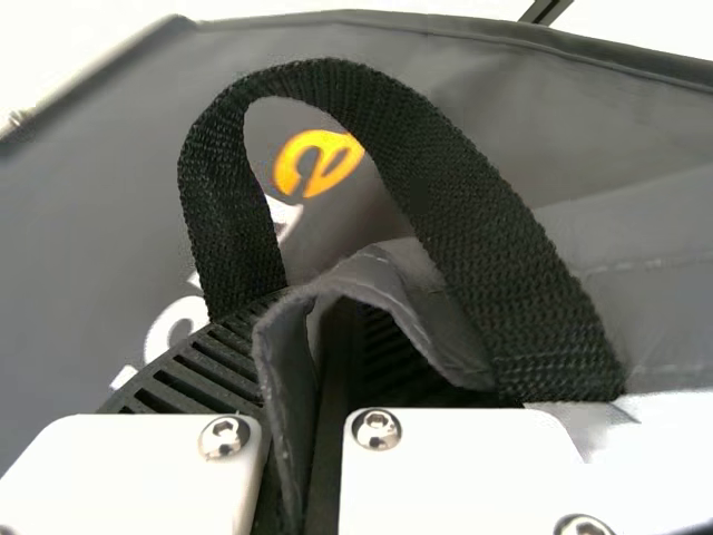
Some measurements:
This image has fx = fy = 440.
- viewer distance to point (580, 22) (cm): 37.9
